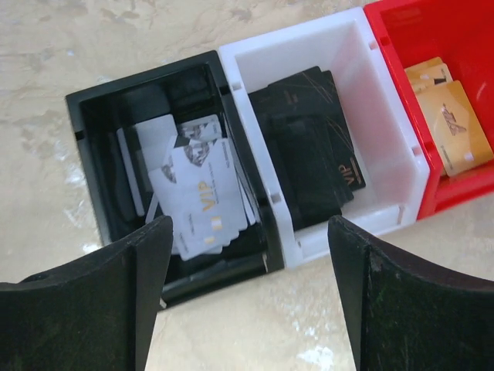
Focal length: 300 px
Suppose a robot must pull the white bin at (336, 42), not push it, so it ends up further off-centre in the image. Which side of the white bin at (336, 42) should the gripper hold, right or left?
Answer: right
If someone blew on the tan-orange card at (455, 127) from the side facing away from the middle of the photo, which way would it drift in the image, left or right?
Answer: left
